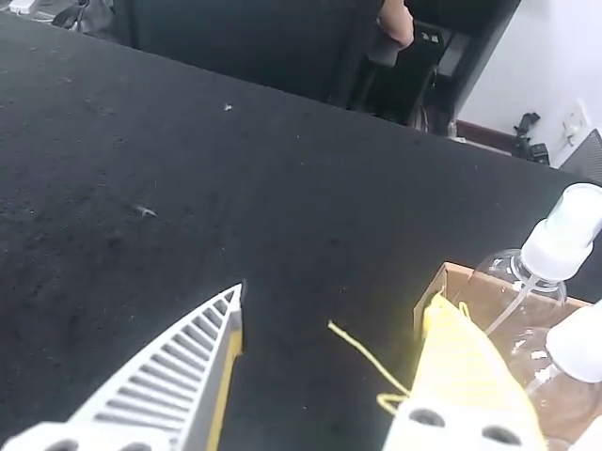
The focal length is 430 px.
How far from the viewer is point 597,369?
14.5cm

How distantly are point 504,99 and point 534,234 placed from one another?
197.2 centimetres

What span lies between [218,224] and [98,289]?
88 mm

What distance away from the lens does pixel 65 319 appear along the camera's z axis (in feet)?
0.790

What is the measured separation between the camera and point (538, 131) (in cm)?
186.1

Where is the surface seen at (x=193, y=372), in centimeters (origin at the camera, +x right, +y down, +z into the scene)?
(-1.8, 2.8, 7.9)

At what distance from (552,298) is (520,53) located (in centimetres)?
191.9

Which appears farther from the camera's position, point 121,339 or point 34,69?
point 34,69

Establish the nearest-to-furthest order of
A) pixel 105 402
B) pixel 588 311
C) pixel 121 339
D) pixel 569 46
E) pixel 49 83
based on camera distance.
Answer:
pixel 105 402 < pixel 588 311 < pixel 121 339 < pixel 49 83 < pixel 569 46

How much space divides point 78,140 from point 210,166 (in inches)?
4.05

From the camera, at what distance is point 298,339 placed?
10.12 inches

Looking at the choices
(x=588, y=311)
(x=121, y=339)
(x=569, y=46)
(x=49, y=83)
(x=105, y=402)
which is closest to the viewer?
(x=105, y=402)

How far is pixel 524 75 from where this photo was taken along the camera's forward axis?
5.894 ft

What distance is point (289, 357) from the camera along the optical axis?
249 mm

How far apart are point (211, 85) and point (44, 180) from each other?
0.585 feet

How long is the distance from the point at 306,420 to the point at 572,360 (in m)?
0.133

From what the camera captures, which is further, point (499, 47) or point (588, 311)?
point (499, 47)

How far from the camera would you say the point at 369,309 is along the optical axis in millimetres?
279

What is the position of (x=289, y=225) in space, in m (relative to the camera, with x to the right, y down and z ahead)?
(-0.001, 0.004, 0.314)

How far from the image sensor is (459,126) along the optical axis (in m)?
2.078

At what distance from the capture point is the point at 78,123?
13.64 inches

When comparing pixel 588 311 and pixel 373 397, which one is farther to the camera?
pixel 373 397

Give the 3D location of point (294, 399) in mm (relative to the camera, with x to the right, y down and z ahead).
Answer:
(3, 98, 235)
